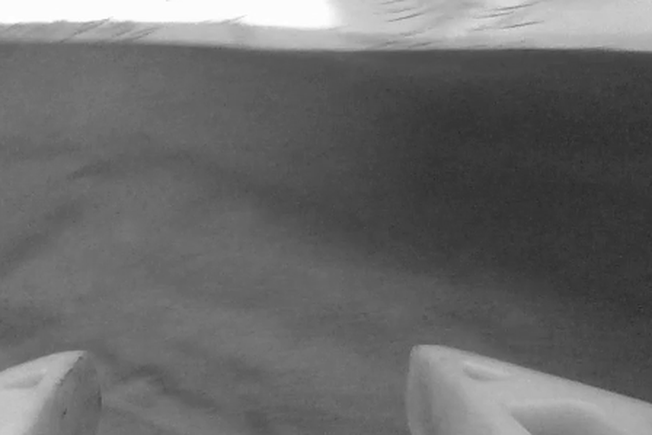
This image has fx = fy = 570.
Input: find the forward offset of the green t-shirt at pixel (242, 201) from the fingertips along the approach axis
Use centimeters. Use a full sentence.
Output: The forward distance from the fingertips along the approach axis to the green t-shirt at pixel (242, 201) is 7.0 centimeters.
